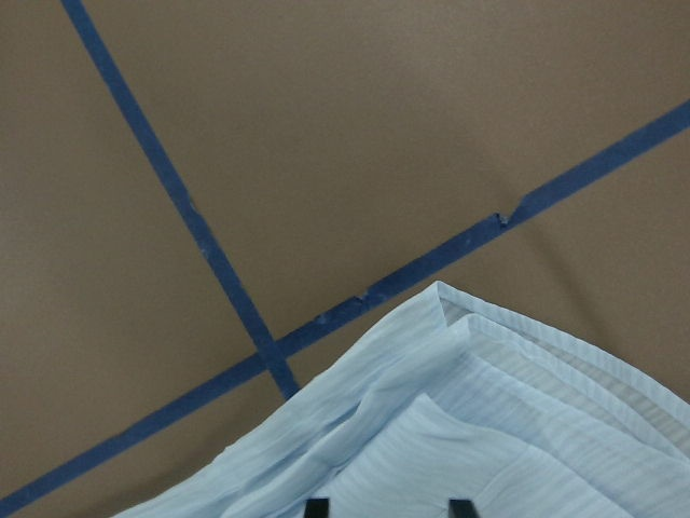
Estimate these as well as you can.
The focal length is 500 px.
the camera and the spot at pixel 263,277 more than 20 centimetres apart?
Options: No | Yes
Yes

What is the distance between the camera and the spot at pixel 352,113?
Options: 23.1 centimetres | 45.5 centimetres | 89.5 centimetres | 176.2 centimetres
23.1 centimetres

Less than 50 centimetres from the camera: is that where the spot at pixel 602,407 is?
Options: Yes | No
Yes

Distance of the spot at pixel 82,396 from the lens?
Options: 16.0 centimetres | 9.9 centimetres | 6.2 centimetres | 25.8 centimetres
25.8 centimetres

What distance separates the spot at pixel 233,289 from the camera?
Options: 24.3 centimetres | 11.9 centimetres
24.3 centimetres

